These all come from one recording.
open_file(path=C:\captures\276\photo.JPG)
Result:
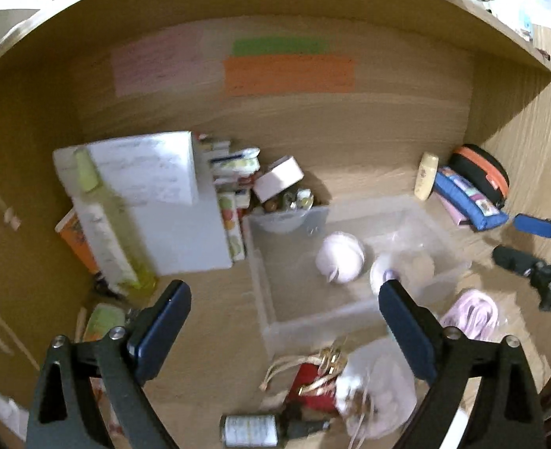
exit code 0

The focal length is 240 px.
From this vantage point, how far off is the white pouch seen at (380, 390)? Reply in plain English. Roughly 143 mm.
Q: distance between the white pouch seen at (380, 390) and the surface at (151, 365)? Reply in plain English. Just about 166 mm.
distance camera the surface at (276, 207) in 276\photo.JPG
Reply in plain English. Depth: 352 mm.
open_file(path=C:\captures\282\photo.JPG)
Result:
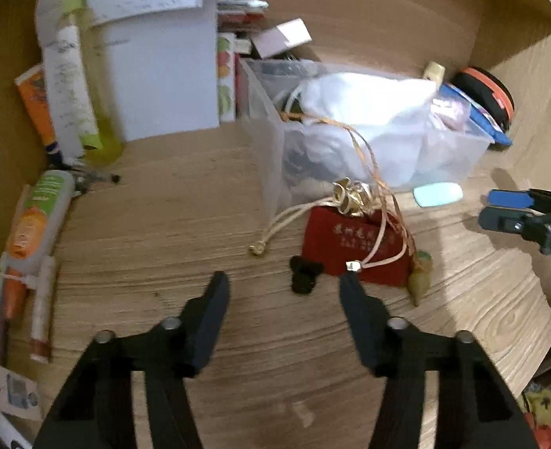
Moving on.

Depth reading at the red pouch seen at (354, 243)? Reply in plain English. 154 mm or so.
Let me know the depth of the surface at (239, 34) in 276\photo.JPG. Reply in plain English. Somewhere near 263 mm.
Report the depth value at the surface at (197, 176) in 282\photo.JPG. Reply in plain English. The camera is 204 mm from the surface at (197, 176) in 282\photo.JPG.
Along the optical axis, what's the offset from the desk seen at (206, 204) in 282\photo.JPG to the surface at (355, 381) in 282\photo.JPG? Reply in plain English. -75 mm.
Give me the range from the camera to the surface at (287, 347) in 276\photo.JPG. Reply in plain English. Close to 232 mm.
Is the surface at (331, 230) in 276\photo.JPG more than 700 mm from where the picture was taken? no
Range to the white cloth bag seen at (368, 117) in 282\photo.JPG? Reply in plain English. Roughly 146 mm from the viewpoint.
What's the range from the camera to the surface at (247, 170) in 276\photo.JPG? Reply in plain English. Around 284 mm.
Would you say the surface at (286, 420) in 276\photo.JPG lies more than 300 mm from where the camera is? no
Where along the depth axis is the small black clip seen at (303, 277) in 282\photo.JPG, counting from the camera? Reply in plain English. It's 141 mm away.
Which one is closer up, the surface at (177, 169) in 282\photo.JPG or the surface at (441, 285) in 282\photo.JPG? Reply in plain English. Looks like the surface at (441, 285) in 282\photo.JPG.
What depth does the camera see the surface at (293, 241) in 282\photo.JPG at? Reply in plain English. Maybe 168 mm.
